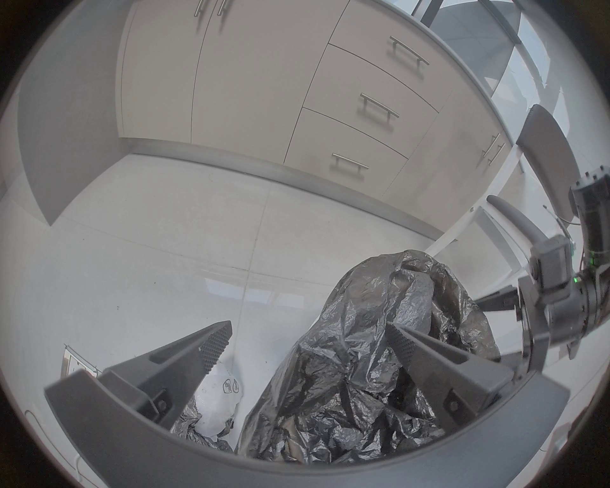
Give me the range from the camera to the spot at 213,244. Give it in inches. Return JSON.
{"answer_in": 16.0}

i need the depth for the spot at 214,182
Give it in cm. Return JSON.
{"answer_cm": 56.7}

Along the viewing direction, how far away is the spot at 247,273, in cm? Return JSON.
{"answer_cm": 39.3}

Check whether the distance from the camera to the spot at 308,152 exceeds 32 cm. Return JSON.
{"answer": true}

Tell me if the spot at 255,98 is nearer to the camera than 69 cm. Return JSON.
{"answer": true}

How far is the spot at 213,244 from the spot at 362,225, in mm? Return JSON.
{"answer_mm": 607}

